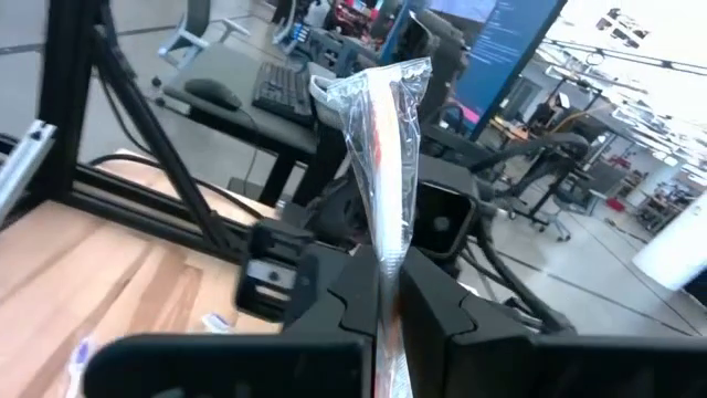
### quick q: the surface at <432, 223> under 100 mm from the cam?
No

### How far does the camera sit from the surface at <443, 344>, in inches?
The surface at <443, 344> sits about 2.4 in away.

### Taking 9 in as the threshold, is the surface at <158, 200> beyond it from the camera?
Yes

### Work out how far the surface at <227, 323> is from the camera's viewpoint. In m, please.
Roughly 0.432 m from the viewpoint.

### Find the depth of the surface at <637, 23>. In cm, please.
432.2 cm or so.

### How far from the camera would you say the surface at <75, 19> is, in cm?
Around 36.3 cm.

